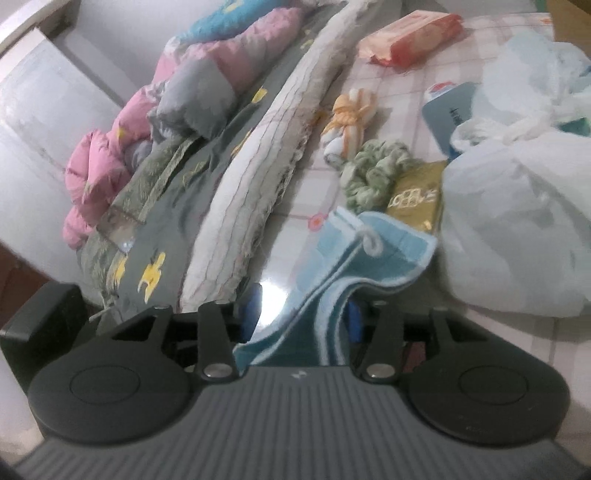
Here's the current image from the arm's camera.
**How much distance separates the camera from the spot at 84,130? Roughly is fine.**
The spot at 84,130 has a depth from the camera of 217 cm.

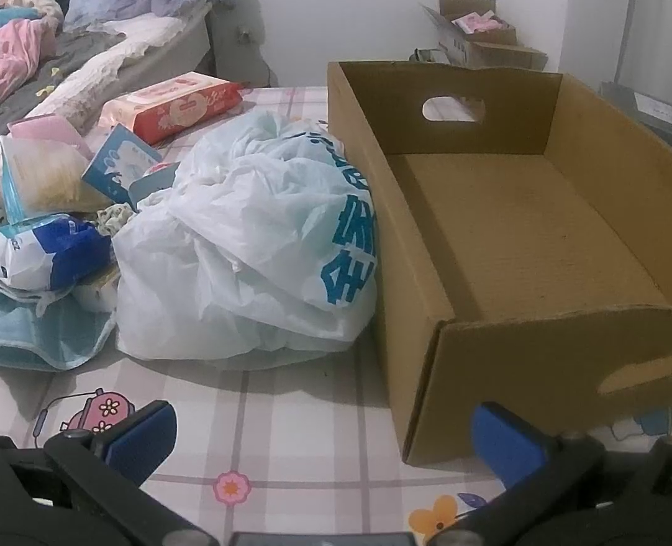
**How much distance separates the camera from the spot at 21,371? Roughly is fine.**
The spot at 21,371 has a depth from the camera of 28 cm.

